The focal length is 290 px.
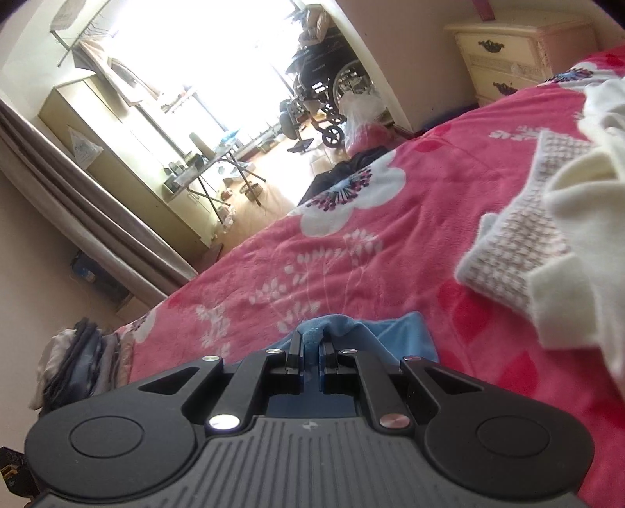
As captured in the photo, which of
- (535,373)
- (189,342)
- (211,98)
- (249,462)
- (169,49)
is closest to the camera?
(249,462)

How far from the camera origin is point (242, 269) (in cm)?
50.5

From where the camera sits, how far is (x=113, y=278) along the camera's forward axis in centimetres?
132.2

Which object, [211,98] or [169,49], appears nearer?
[169,49]

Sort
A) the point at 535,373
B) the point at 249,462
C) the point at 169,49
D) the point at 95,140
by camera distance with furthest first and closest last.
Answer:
1. the point at 169,49
2. the point at 95,140
3. the point at 535,373
4. the point at 249,462

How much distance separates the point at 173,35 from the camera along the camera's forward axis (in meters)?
1.589

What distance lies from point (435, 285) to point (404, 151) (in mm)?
282

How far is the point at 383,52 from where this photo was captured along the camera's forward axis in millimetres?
1023

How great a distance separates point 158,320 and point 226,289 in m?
0.227

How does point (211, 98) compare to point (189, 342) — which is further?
point (211, 98)

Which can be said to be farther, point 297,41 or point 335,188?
point 297,41

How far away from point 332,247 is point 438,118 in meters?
1.228

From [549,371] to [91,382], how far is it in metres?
0.702

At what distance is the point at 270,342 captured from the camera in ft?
1.192

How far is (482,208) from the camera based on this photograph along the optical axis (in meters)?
0.300

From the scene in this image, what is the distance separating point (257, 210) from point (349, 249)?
1.691 meters

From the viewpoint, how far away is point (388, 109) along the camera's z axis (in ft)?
4.605

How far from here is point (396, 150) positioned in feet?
1.553

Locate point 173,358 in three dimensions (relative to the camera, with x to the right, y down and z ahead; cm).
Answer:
(-24.7, 16.3, 46.7)

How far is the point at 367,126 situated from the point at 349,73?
36.3 centimetres

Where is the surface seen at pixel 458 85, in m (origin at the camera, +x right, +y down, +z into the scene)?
(0.699, -0.863, 1.052)

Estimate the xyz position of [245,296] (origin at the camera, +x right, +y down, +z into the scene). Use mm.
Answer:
(-102, 44, 447)

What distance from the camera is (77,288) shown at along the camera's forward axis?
119.0cm
